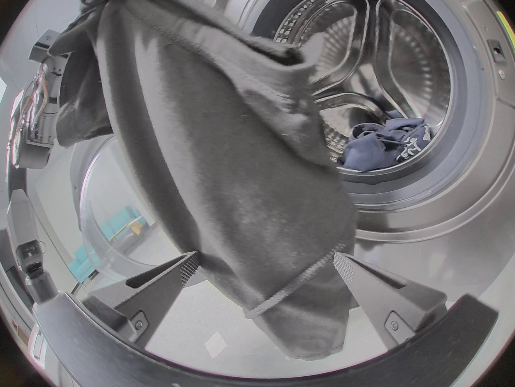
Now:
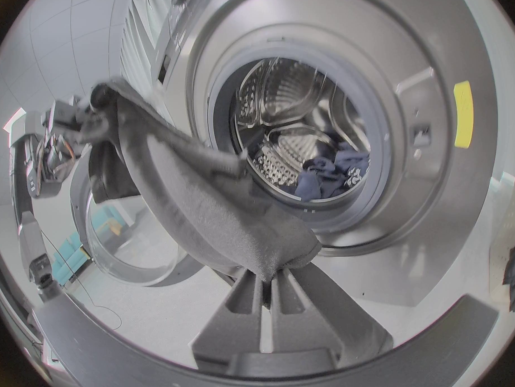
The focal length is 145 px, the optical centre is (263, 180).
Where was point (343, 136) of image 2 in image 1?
[391, 102]
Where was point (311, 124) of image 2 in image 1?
[351, 92]
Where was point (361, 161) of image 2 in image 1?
[416, 128]
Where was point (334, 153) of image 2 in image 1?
[381, 124]
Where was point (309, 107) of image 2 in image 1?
[346, 75]
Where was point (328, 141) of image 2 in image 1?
[373, 109]
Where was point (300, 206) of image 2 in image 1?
[358, 179]
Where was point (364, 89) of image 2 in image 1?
moved
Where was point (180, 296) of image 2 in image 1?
[196, 300]
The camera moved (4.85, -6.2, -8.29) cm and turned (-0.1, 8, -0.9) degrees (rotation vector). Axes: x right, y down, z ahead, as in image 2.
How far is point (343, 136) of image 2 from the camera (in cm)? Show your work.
Same point in image 1: (391, 102)
Lens distortion: too large to triangulate
Estimated depth ≈ 39.7 cm
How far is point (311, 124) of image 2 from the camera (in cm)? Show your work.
Same point in image 1: (351, 92)
Lens distortion: too large to triangulate
Estimated depth ≈ 44.6 cm
